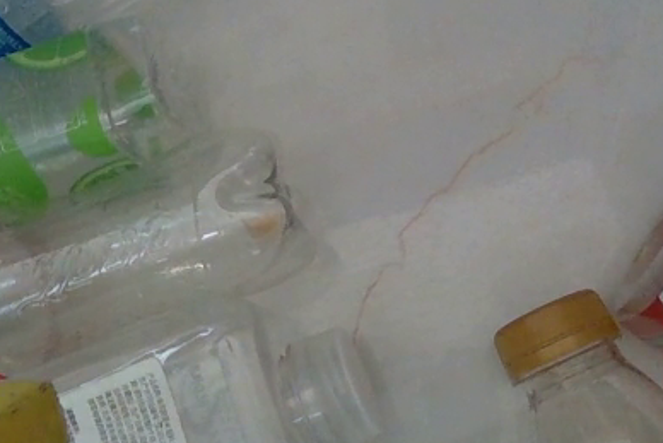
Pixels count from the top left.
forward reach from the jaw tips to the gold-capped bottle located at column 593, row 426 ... 3 inches
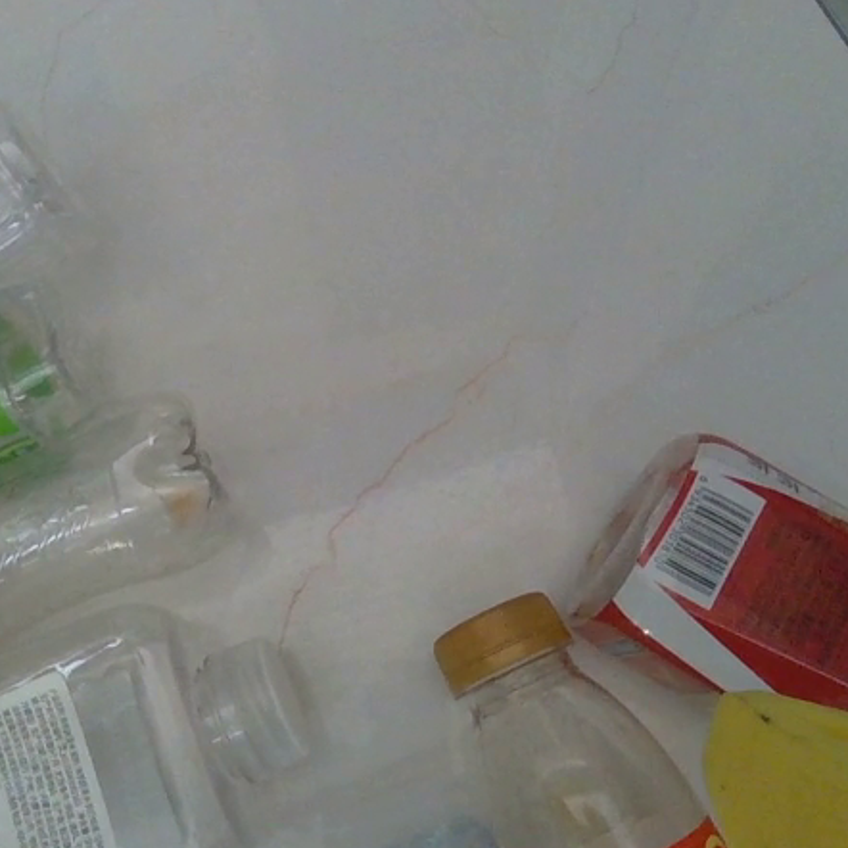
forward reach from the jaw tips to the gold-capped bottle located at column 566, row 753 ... 3 inches
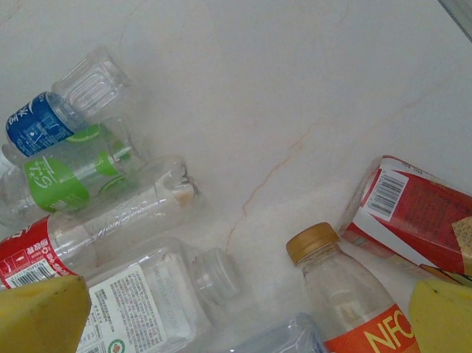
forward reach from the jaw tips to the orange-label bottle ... 3 inches
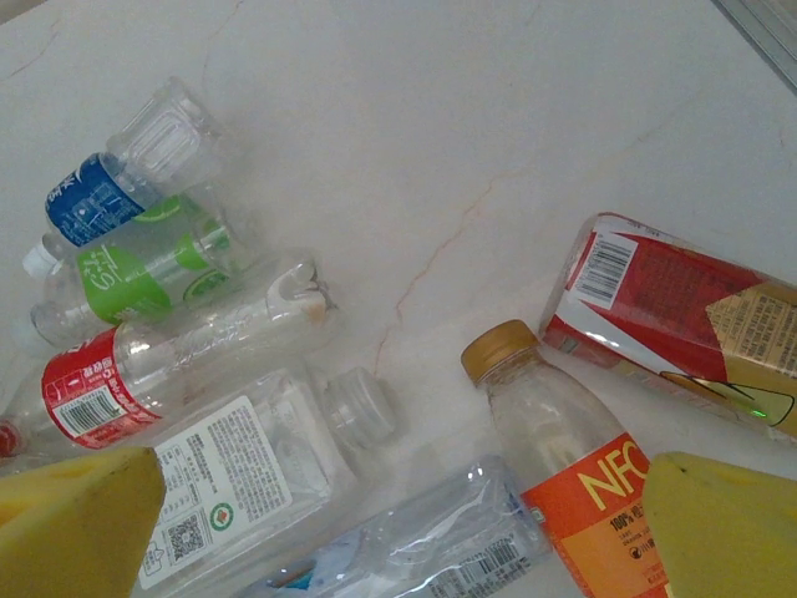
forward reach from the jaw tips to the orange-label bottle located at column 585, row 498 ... 3 inches
